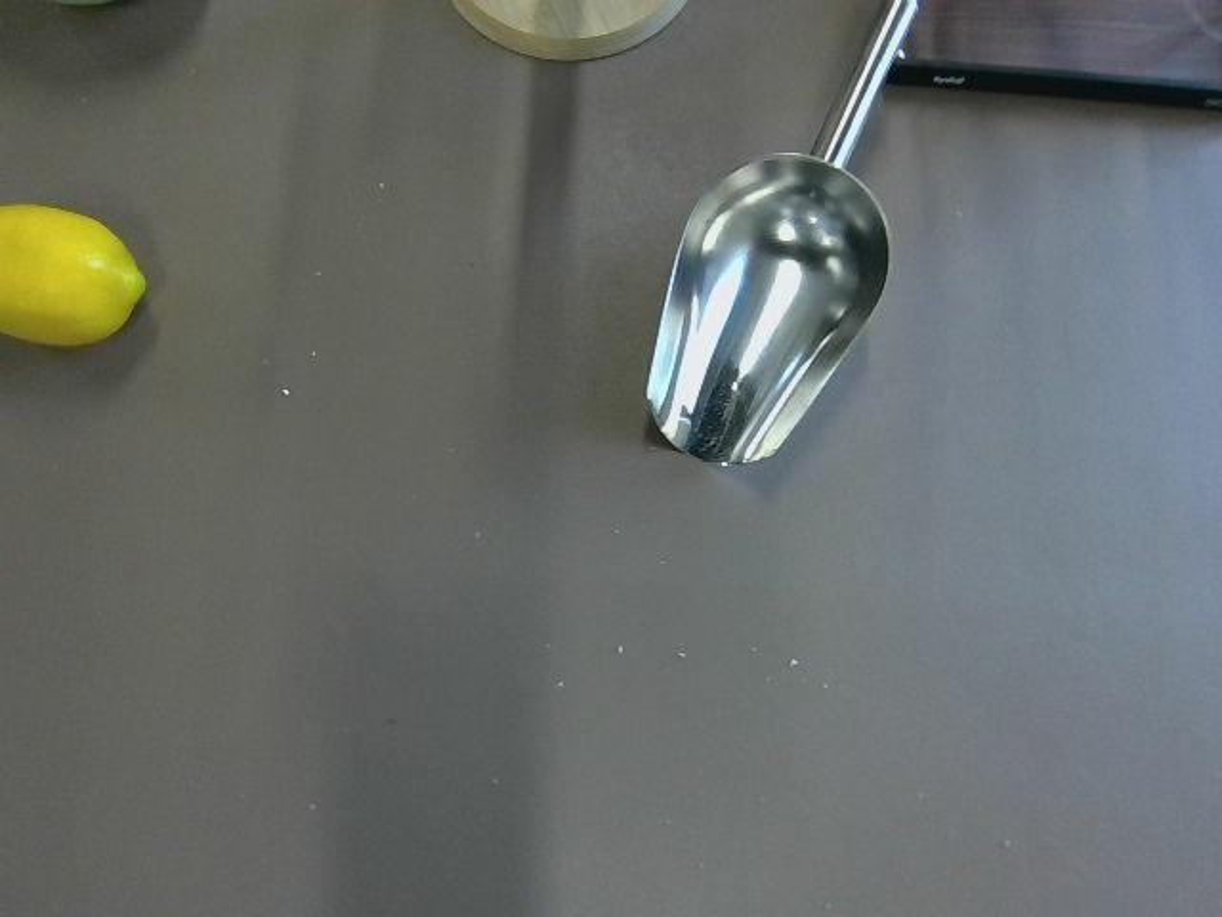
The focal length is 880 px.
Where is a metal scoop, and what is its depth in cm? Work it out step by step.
Position in the image: (778, 276)
Endpoints: (701, 199), (888, 252)
Span in pixels = √((888 - 701)² + (252 - 199)²) = 194 px
Real span ≈ 9.0 cm
Depth = focal length × real span / span in pixels = 880 × 9.0 / 194 = 40.8 cm
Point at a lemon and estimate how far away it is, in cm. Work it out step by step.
Position in the image: (69, 277)
Endpoints: (73, 213), (73, 344)
Span in pixels = 344 - 213 = 131 px
Real span ≈ 6.0 cm
Depth = focal length × real span / span in pixels = 880 × 6.0 / 131 = 40.3 cm
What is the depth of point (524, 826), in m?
0.40
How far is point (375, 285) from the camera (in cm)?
44.8
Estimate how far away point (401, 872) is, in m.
0.39
